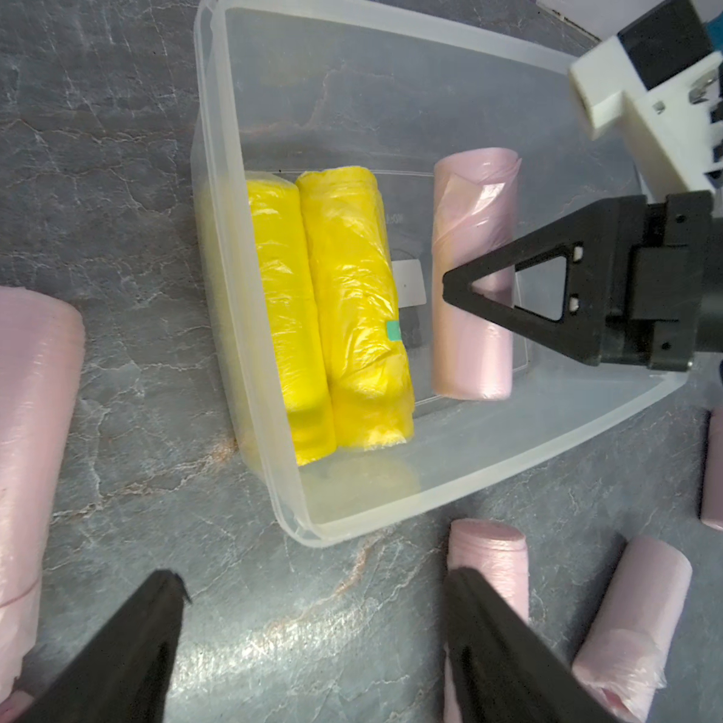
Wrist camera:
Does the small white label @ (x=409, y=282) lie within 11cm of the gripper's fingertips in a direct line? Reply YES or NO.
NO
Is the yellow roll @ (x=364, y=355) misaligned with the gripper's pointing axis by more than 2cm? Reply YES or NO.
YES
If the gripper were moved 20cm forward, would its fingertips stop short of the yellow roll? Reply YES or NO.
NO
